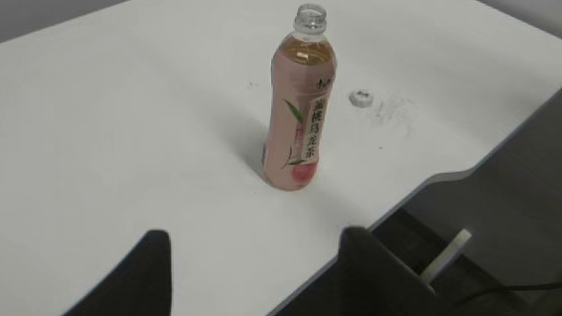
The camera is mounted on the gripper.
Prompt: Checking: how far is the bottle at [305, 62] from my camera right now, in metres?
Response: 0.445 metres

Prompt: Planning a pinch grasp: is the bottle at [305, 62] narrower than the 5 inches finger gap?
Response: yep

